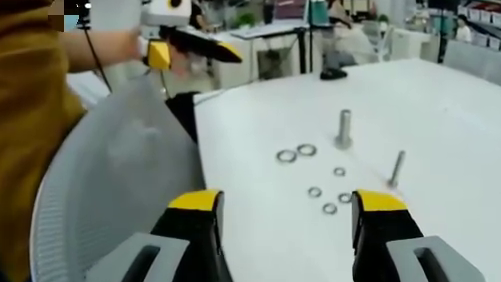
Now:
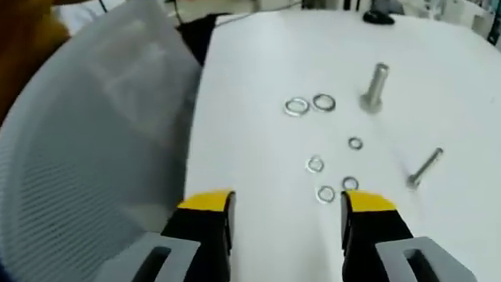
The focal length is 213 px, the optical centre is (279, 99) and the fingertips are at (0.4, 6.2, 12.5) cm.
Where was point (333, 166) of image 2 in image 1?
[327, 190]
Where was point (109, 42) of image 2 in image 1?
[125, 113]
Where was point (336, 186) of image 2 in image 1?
[334, 202]
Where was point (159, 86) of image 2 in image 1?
[165, 157]
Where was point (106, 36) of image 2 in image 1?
[120, 108]
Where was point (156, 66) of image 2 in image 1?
[162, 138]
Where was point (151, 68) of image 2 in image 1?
[159, 139]
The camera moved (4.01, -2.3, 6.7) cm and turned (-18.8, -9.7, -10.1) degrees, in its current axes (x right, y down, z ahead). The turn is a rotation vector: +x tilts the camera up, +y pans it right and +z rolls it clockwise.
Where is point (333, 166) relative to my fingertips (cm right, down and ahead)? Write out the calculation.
Same point in image 1: (327, 190)
Lens distortion: too large to triangulate
Estimated depth ≈ 21.1 cm
Right of the camera ≈ 5.7 cm
Down from the camera ≈ 7.1 cm
From the fingertips = (right, down, depth) - fingertips = (5.7, 7.1, 21.1) - (0.4, 6.2, 12.5) = (5.3, 0.9, 8.6) cm
Between the fingers? no
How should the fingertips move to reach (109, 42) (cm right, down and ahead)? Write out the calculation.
Same point in image 1: (125, 113)
Lens distortion: too large to triangulate
Estimated depth ≈ 18.5 cm
Right of the camera ≈ -20.1 cm
Down from the camera ≈ -6.7 cm
From the fingertips = (right, down, depth) - fingertips = (-20.1, -6.7, 18.5) - (0.4, 6.2, 12.5) = (-20.5, -12.9, 6.0) cm
Between the fingers? no
